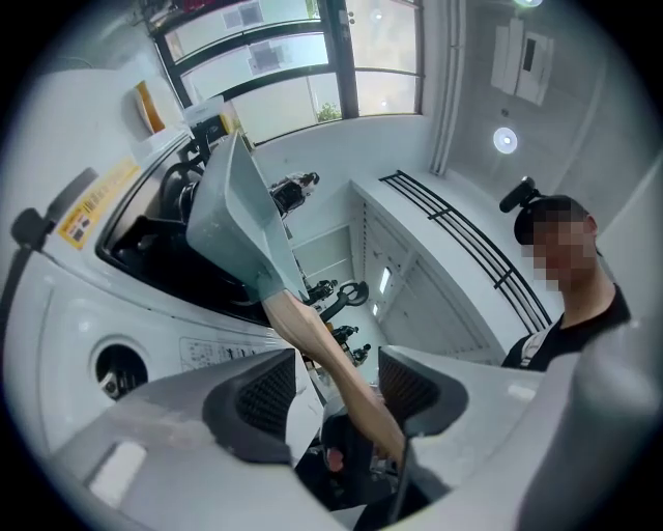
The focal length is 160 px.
Taking depth into account, what's the distance between the spot at pixel (441, 141) and the spot at pixel (313, 156) (meters)?
3.16 m
Distance from the spot at pixel (310, 143) to the spot at pixel (401, 148) (meters)?
2.13 m
how far away is the spot at pixel (440, 259) from the camera in this shot
Answer in meters.
1.98 m
Say which is more distant from the camera: the spot at pixel (310, 143) or the spot at pixel (352, 215).
the spot at pixel (352, 215)
Give me the direct distance from the spot at pixel (372, 303) to the spot at pixel (352, 215). Answer in meters.
3.50 m
